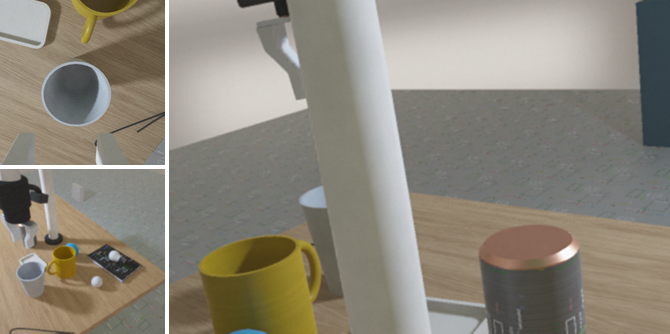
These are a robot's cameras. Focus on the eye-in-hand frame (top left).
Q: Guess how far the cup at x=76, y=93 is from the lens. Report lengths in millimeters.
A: 298
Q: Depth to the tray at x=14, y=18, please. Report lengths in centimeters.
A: 26.9
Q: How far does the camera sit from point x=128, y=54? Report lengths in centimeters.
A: 29.8
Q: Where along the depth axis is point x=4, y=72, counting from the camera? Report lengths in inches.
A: 11.7
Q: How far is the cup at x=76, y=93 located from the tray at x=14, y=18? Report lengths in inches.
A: 6.4
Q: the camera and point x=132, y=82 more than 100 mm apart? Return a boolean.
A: true
